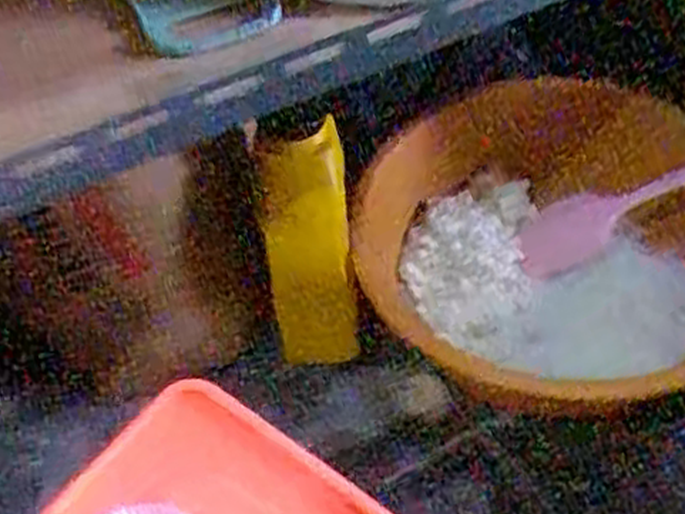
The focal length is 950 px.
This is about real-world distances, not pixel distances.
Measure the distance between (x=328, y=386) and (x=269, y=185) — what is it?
0.623 feet

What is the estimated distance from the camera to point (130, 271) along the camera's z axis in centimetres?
61.7

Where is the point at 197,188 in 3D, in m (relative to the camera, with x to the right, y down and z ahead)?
(-0.089, -0.042, 0.579)

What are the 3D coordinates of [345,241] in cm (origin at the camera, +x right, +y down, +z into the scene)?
(0.2, -1.1, 65.7)

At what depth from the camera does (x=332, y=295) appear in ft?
2.257

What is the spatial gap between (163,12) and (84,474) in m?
0.275

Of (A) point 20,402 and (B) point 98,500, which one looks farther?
(A) point 20,402

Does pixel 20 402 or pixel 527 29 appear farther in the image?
pixel 20 402

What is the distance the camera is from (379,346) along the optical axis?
704mm

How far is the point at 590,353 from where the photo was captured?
2.285 feet

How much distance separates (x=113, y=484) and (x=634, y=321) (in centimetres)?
40.5

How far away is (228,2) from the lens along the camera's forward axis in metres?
0.556

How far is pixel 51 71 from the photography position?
23.74 inches

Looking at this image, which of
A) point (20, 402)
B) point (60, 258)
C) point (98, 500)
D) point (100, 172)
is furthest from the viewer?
point (20, 402)

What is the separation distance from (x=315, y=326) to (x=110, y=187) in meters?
0.222

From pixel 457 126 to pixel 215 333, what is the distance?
0.231 metres

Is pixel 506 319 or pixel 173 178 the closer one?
pixel 173 178

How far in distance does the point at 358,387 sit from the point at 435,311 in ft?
0.273

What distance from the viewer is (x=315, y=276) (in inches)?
26.68

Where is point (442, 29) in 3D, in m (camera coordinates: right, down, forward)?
(0.061, -0.138, 0.574)

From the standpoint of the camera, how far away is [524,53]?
2.065 ft

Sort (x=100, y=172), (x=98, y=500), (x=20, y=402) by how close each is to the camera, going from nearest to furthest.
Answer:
1. (x=98, y=500)
2. (x=100, y=172)
3. (x=20, y=402)

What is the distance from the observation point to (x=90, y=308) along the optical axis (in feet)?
2.074
